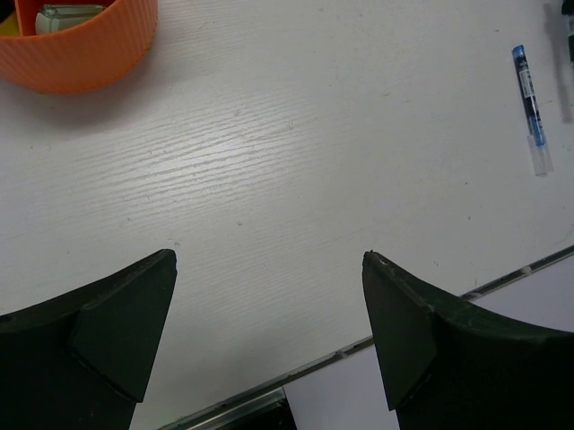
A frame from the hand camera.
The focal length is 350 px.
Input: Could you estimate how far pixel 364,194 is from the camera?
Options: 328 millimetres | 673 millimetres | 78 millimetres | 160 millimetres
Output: 328 millimetres
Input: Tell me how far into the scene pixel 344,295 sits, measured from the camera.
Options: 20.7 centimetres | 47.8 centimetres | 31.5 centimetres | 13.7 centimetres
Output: 31.5 centimetres
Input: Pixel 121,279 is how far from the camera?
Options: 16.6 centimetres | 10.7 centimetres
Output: 10.7 centimetres
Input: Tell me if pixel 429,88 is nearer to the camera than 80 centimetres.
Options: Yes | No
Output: Yes
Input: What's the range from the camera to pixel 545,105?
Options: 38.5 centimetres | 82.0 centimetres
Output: 38.5 centimetres
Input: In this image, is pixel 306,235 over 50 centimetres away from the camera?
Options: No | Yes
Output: No
